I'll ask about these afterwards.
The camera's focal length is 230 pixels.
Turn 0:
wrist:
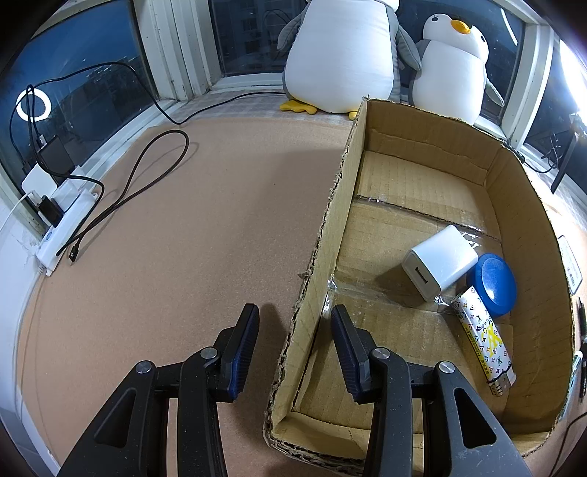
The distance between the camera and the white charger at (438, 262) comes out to 0.12 m.
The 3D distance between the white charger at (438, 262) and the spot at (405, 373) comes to 0.08 m.
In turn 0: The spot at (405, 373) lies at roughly 0.06 m from the camera.
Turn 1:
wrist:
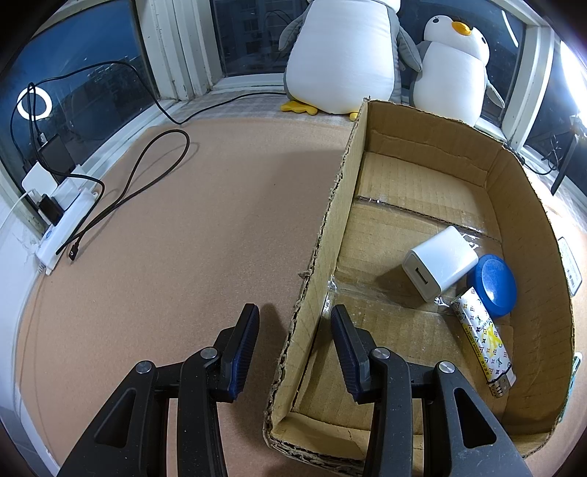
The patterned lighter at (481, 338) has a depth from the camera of 0.10 m.
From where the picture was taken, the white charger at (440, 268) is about 0.12 m away.
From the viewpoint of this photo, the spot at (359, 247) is 0.16 m away.
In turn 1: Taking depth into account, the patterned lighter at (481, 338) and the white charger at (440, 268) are 0.06 m apart.
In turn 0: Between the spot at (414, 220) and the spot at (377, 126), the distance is 0.11 m.
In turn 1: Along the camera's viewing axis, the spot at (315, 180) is 0.20 m out.
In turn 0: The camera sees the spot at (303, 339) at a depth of 0.09 m.
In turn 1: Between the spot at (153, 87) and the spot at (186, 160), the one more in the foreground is the spot at (186, 160).
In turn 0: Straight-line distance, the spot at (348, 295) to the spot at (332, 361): 0.04 m.
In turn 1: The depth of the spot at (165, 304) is 0.14 m.
